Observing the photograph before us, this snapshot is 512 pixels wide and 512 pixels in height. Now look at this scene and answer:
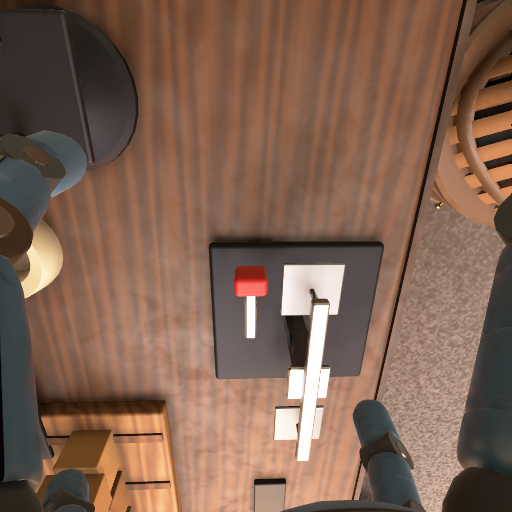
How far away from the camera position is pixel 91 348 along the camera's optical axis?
0.470 metres

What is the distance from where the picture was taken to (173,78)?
0.332m

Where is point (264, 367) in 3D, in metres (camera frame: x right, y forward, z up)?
(0.012, 0.477, -0.164)

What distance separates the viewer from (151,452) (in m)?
0.526

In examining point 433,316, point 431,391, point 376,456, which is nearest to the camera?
point 376,456

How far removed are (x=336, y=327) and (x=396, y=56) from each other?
32.7 cm

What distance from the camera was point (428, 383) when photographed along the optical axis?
5.115 ft

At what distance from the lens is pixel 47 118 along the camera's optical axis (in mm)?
263

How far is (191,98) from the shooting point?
34.0 cm

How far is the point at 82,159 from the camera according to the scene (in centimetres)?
13.0

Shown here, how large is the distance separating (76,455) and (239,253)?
37.5 centimetres

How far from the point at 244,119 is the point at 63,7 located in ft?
0.635

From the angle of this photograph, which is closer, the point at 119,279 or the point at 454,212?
the point at 119,279

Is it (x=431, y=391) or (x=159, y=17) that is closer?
(x=159, y=17)

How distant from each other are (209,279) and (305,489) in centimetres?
49.1

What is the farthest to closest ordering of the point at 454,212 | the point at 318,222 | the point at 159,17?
the point at 454,212 > the point at 318,222 > the point at 159,17

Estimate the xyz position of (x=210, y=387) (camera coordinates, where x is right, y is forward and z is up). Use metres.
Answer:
(-0.071, 0.510, -0.206)

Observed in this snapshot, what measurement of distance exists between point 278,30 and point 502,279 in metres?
0.339

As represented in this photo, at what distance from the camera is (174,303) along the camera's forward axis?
443mm

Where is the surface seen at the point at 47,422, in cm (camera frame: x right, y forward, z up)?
(-31.3, 48.9, -25.0)

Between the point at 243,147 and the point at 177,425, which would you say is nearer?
the point at 243,147

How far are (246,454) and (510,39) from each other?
100.4 cm

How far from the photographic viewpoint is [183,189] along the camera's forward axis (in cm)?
37.9
